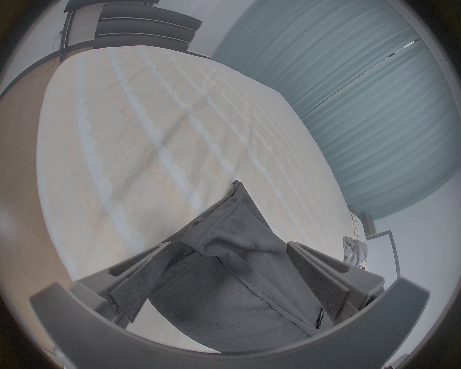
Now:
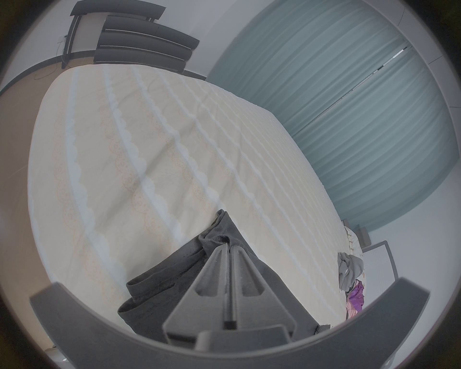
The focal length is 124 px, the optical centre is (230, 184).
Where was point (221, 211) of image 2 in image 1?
[236, 182]
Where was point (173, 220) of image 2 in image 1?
[191, 188]
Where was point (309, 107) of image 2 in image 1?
[317, 88]
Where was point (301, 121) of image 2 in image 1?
[309, 103]
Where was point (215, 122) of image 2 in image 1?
[225, 98]
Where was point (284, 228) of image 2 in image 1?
[295, 204]
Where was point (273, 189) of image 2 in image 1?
[284, 166]
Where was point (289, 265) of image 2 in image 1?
[299, 241]
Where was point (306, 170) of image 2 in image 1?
[314, 152]
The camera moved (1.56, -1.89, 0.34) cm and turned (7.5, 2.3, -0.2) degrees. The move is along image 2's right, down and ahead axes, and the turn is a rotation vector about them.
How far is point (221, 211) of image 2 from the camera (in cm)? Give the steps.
Match in image 1: (236, 182)
Lens distortion: small
With the camera's turn undone = (236, 182) rotated by (-7.5, -2.3, 0.2) degrees = (231, 198)
Parallax in y = 198 − 211 = -13 px
Pixels from centre = 198 − 184 = 14 px
Depth = (focal length × move down − pixels from centre × move ahead) / parallax = (124 × (-1.89) − 14 × 0.34) / (-13) = (-234.36 − 4.76) / (-13) = -239.12 / (-13) = 18.4 cm
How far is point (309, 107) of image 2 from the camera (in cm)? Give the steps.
Match in image 1: (317, 88)
Lens distortion: too large to triangulate
Depth by eye ≈ 110.0 cm
